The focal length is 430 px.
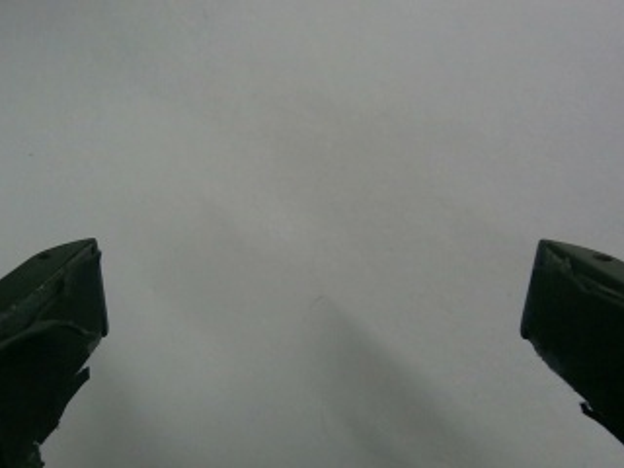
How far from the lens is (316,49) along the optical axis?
0.717ft

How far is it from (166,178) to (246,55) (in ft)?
0.268

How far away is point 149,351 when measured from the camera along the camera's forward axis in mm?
151

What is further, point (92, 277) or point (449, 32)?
point (449, 32)

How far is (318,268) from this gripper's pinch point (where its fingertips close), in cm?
5.3

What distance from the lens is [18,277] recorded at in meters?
0.069

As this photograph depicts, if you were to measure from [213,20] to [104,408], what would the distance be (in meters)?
0.202

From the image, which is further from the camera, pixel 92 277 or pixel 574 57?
pixel 574 57

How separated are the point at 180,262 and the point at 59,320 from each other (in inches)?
3.92

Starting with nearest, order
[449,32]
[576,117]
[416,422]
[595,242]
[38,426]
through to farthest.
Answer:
1. [38,426]
2. [416,422]
3. [595,242]
4. [576,117]
5. [449,32]

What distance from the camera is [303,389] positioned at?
0.146 m

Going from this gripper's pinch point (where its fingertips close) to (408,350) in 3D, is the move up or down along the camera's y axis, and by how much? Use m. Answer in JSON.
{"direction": "down", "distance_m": 0.034}

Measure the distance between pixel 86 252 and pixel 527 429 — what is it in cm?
14.1

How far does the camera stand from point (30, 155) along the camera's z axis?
0.628ft

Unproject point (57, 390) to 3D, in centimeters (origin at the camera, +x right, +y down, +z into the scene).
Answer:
(-4.3, 2.6, 6.7)

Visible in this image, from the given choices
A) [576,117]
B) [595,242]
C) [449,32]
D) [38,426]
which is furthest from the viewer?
[449,32]

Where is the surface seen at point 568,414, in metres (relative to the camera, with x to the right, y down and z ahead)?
(0.081, 0.058, 0.143)

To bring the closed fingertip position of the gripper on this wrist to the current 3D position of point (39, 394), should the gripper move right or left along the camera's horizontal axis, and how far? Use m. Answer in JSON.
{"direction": "left", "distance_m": 0.041}

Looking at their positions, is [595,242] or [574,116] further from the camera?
[574,116]

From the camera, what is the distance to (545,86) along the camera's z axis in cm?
20.4

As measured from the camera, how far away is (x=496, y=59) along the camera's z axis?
213 mm

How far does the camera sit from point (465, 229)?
172mm

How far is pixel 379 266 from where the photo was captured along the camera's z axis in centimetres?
16.5

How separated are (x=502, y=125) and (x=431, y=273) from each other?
80mm

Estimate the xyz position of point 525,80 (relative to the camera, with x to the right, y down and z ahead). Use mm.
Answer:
(98, -71, 206)

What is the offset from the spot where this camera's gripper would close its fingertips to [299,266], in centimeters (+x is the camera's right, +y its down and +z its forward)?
(-0.3, 0.6, 5.3)

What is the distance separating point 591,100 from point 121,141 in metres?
0.215
